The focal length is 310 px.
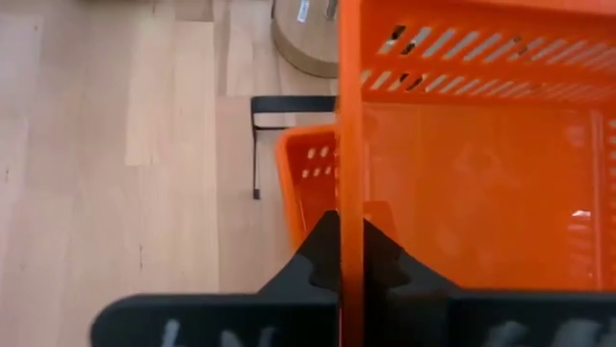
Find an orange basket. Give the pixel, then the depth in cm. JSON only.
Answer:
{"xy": [471, 145], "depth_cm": 18.4}

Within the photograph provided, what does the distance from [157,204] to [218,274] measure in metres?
0.091

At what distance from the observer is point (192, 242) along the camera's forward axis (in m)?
0.298

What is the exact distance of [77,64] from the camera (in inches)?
13.68

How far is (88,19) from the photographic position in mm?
368

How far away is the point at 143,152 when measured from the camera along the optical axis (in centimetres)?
32.3

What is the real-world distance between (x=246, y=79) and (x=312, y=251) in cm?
33.4

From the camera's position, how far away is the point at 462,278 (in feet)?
0.579

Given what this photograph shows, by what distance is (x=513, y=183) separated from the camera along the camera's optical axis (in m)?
0.186

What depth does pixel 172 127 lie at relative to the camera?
1.109ft

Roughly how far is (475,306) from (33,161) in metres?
0.397

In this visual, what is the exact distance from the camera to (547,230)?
7.33 inches

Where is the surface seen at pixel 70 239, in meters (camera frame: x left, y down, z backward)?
(0.215, 0.059, -0.281)

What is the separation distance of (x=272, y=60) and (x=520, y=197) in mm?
304

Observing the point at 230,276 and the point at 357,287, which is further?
the point at 230,276

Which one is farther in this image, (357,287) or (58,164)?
(58,164)

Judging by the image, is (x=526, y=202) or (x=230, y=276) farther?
(x=230, y=276)

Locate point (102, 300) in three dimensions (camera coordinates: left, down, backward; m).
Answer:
(0.176, 0.108, -0.267)
